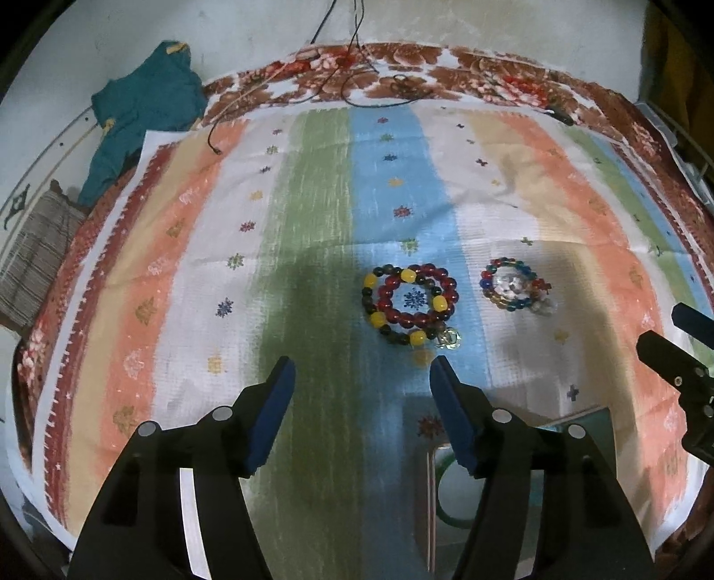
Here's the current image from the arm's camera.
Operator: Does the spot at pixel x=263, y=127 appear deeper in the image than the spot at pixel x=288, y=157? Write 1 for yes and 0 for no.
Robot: 1
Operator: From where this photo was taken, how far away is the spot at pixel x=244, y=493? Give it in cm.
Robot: 16.2 centimeters
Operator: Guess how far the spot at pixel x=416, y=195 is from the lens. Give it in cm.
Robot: 31.7 centimeters
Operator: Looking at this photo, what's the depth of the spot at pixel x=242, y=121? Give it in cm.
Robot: 47.1 centimeters
